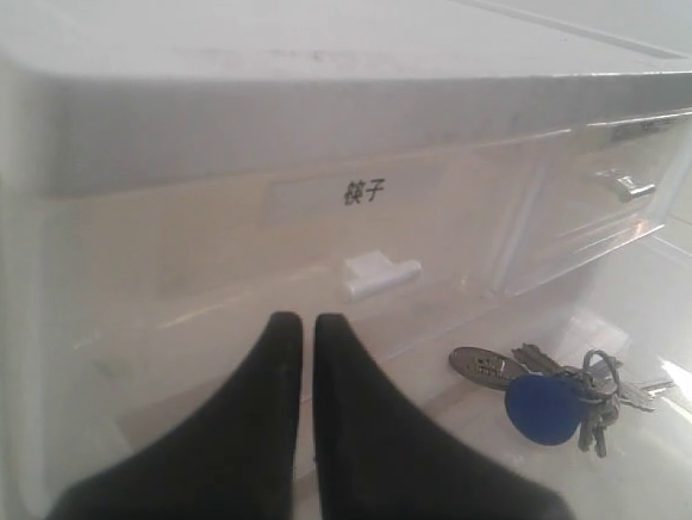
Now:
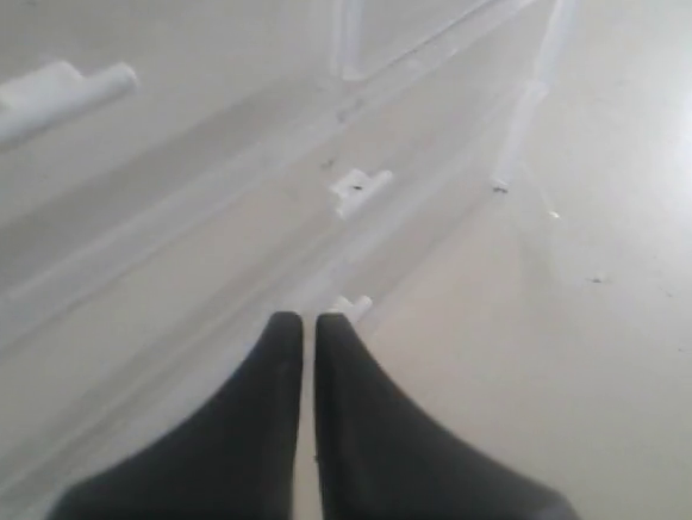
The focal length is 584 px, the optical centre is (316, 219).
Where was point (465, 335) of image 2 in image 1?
hidden
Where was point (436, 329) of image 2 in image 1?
hidden
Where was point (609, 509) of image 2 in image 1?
out of view
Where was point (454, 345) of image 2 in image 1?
hidden
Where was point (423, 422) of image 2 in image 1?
on the gripper
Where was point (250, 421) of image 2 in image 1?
on the gripper
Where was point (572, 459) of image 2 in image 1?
out of view
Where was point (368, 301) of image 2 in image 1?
hidden
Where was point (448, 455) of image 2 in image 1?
on the gripper
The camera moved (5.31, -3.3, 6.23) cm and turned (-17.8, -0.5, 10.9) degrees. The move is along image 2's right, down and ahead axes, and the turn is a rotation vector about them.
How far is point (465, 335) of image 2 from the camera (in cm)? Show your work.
In image 1: hidden, so can't triangulate
Depth ≈ 27.9 cm
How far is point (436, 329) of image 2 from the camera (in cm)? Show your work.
In image 1: hidden, so can't triangulate
Depth ≈ 28.1 cm
